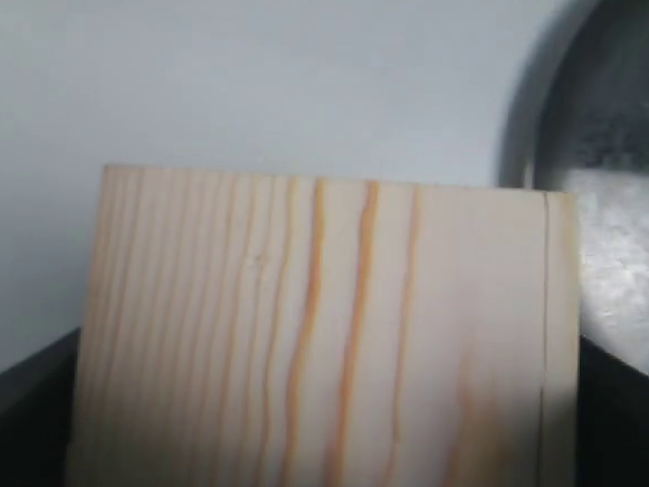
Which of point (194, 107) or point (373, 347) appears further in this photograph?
point (194, 107)

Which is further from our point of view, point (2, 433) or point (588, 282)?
point (588, 282)

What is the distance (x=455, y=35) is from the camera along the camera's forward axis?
0.793 ft

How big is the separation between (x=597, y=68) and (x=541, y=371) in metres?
0.195

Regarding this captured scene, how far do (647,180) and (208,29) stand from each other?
0.200 m

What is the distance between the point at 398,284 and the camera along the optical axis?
0.087 m

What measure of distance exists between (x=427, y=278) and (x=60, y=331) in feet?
0.221

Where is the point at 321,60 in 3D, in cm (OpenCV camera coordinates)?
(-0.1, -8.0, 23.8)

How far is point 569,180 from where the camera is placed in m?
0.237

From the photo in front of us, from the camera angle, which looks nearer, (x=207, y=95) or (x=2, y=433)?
(x=2, y=433)

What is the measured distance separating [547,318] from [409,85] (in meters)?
0.172

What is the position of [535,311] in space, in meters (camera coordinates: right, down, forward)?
(0.033, 0.011, 0.088)

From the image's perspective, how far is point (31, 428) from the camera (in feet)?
0.301

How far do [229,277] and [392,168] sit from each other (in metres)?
0.161

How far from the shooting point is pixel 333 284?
86 mm

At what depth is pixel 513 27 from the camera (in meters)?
0.243

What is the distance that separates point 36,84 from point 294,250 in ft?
0.644

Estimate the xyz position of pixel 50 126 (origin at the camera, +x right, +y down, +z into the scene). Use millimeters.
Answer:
(-115, -49, 229)

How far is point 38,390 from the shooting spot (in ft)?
0.304

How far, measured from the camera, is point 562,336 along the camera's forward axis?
0.089 meters

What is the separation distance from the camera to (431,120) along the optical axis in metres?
0.240
